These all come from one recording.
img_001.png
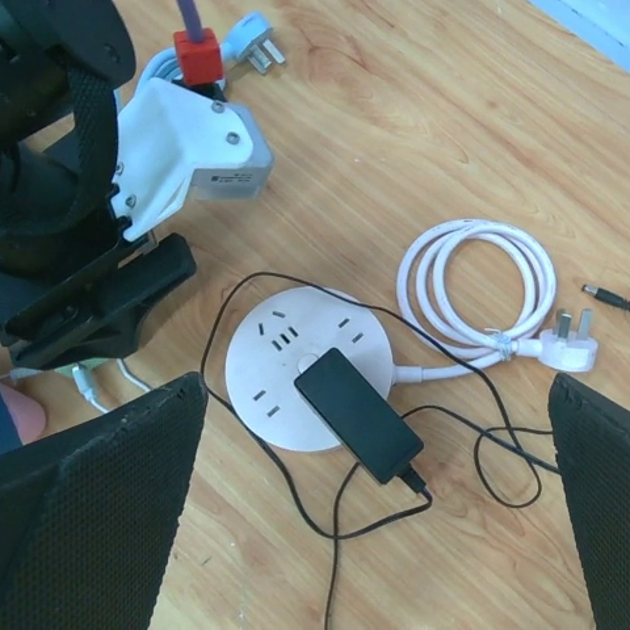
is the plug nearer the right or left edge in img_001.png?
right
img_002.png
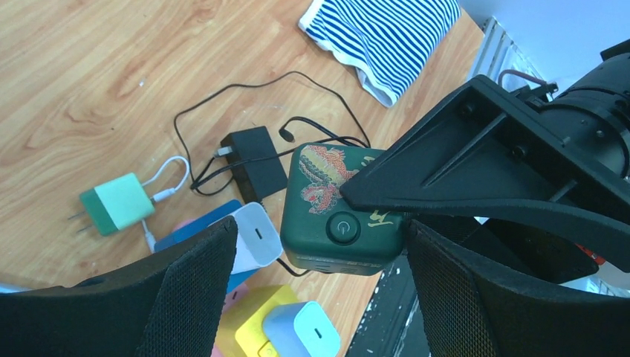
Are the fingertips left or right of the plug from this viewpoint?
right
